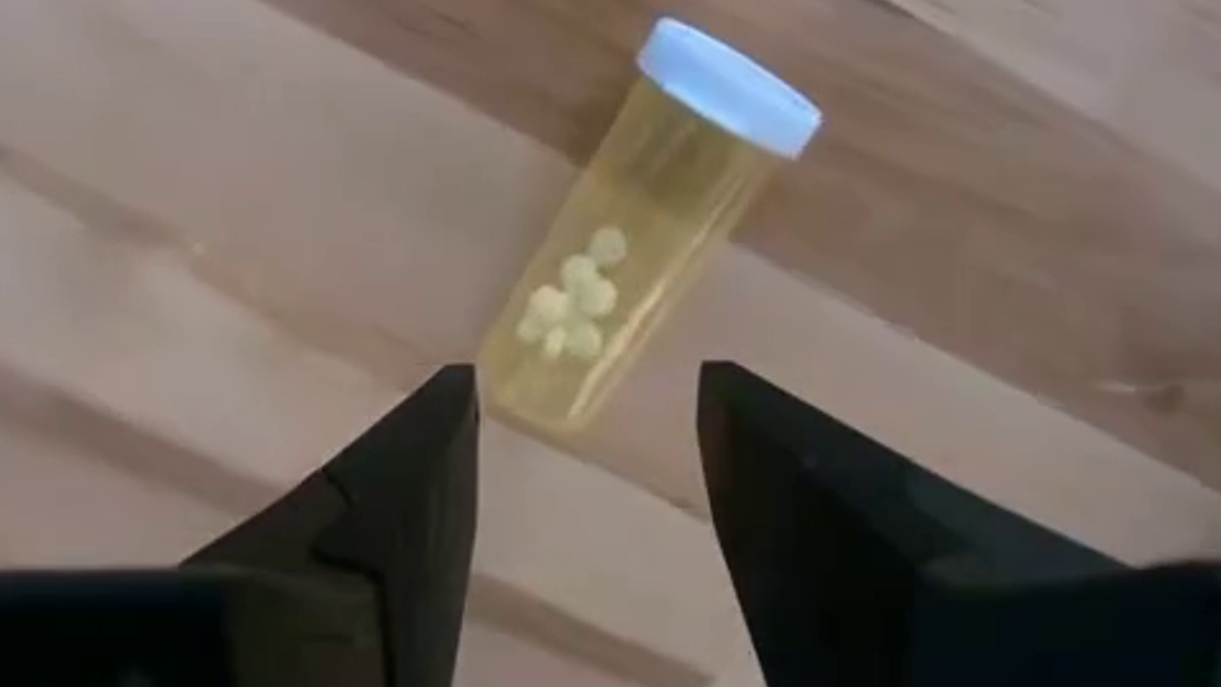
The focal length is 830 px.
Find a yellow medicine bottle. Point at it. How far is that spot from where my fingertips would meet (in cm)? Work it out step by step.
Where the fingertips would meet: pixel (600, 393), depth ≈ 10.9 cm
Yellow medicine bottle: pixel (647, 228), depth ≈ 14.1 cm
Forward = object depth - fingertip depth = 14.1 - 10.9 = 3.2 cm
Right of the fingertips ≈ 1.1 cm
Down from the fingertips ≈ -2.3 cm
Distance = √(forward² + right² + down²) = √(3.2² + 1.1² + (-2.3)²) = 4.1 cm
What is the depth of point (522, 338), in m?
0.15
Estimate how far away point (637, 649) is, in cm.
18.0
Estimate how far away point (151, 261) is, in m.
0.15
